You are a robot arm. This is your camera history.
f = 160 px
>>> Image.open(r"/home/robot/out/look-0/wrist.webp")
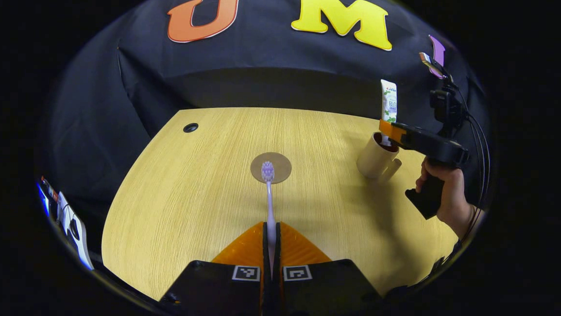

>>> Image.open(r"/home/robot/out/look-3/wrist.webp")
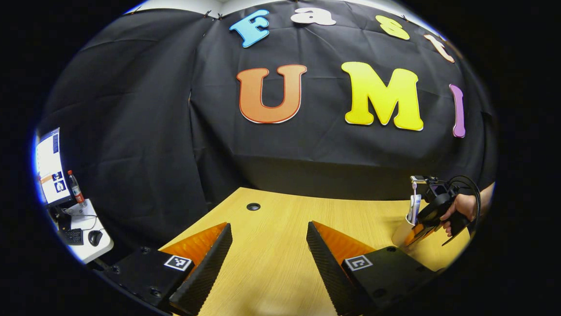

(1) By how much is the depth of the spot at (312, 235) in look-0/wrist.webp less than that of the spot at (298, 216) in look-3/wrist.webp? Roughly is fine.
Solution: 26cm
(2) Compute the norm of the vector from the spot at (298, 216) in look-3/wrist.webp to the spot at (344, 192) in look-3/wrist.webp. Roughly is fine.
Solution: ~25cm
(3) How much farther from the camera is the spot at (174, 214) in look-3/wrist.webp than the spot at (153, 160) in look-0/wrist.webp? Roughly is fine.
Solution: 27cm
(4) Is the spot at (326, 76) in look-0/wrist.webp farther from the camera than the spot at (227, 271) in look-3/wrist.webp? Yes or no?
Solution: yes
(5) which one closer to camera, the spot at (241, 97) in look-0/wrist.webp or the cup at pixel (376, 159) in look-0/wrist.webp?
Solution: the cup at pixel (376, 159) in look-0/wrist.webp
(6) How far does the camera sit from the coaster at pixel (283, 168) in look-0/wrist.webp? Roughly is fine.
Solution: ~36cm
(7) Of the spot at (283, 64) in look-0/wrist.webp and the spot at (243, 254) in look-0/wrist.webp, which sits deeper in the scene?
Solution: the spot at (283, 64) in look-0/wrist.webp
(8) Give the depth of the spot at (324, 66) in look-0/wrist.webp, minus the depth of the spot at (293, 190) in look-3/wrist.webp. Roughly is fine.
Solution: -24cm
